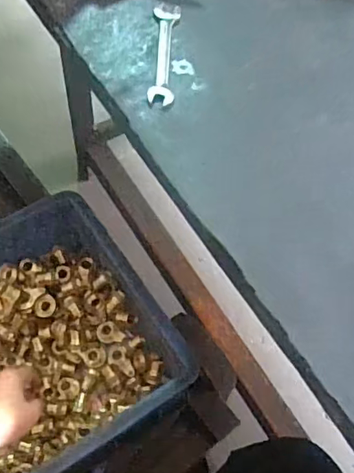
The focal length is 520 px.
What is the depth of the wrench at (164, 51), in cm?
56.5
